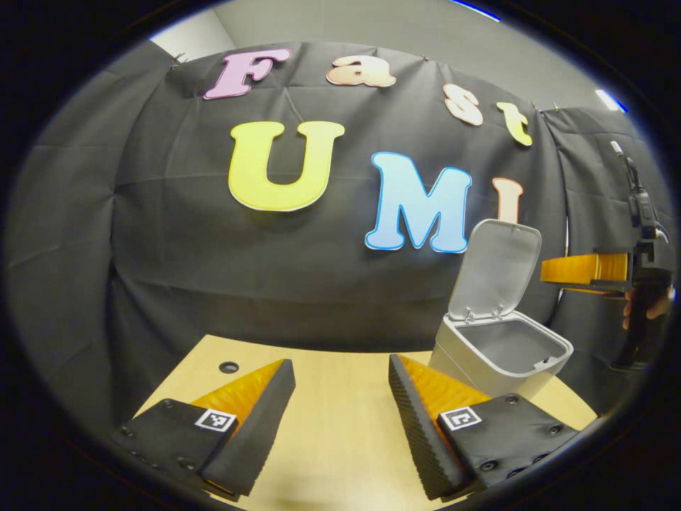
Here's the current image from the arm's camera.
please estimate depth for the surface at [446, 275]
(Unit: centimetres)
73.1cm.
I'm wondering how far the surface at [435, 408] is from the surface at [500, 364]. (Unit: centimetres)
They're about 47.7cm apart.
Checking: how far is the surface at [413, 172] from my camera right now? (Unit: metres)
Roughly 0.657m from the viewpoint.
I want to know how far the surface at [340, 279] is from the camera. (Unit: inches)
About 27.0in.
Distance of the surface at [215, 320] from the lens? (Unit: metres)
Maybe 0.659m.
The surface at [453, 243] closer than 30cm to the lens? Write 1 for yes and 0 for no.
0
